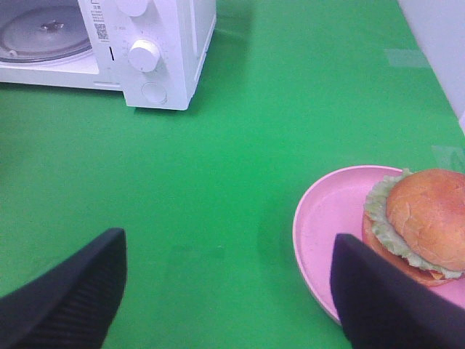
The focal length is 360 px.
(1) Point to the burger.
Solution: x=425, y=222
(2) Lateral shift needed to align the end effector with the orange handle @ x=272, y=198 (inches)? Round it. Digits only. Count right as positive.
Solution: Orange handle not found.
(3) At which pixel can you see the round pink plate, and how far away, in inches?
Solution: x=327, y=219, 17 inches
